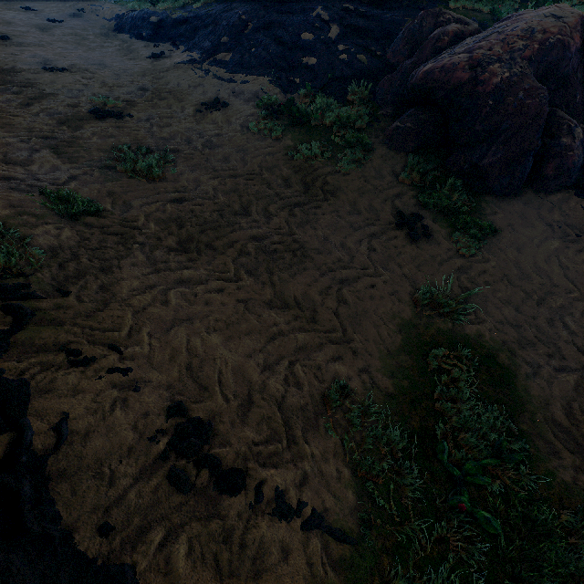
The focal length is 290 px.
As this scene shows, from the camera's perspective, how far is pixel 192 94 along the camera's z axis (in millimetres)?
8188

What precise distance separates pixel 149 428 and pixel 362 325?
2.33 m

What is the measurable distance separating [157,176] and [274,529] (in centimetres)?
491

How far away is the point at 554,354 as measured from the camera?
3561mm

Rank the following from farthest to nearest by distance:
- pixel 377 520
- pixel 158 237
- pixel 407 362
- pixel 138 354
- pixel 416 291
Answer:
pixel 416 291 → pixel 158 237 → pixel 407 362 → pixel 138 354 → pixel 377 520

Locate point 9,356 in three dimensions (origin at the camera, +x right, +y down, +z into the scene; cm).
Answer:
(-163, 37, 168)

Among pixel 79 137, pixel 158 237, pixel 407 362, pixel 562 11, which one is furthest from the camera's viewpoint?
pixel 562 11

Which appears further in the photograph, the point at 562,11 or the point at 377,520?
the point at 562,11

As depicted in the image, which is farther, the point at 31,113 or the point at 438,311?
the point at 31,113

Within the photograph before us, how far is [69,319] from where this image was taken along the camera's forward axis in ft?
6.89

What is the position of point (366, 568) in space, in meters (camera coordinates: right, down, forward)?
(0.39, 1.46, 1.54)

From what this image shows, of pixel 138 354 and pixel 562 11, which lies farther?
pixel 562 11

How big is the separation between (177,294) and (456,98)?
643 cm

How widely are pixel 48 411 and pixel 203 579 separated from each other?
1102mm

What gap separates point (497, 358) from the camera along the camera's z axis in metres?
3.34

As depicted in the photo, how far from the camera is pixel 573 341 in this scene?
3.76 m

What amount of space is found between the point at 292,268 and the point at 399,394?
1.92 m

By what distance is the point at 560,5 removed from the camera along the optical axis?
587 centimetres

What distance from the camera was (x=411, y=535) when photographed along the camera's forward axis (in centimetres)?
179

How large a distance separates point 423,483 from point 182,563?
1.66 meters

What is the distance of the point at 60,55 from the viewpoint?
926 centimetres

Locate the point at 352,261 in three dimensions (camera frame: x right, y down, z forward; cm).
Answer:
(87, -44, 420)

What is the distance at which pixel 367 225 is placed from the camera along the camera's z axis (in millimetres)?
4949
